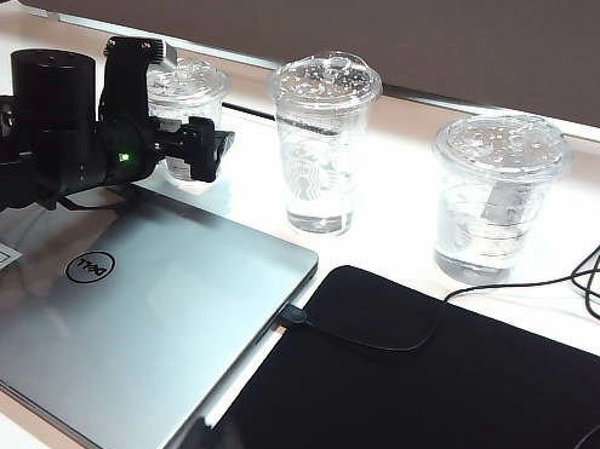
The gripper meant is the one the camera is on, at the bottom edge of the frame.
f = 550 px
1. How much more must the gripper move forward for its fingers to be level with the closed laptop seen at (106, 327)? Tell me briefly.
About 249 mm along the axis.
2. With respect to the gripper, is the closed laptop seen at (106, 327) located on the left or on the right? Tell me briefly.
For the closed laptop seen at (106, 327), it's left.
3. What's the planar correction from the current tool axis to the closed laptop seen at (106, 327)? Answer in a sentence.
Move the gripper 118 mm to the left and 198 mm down.
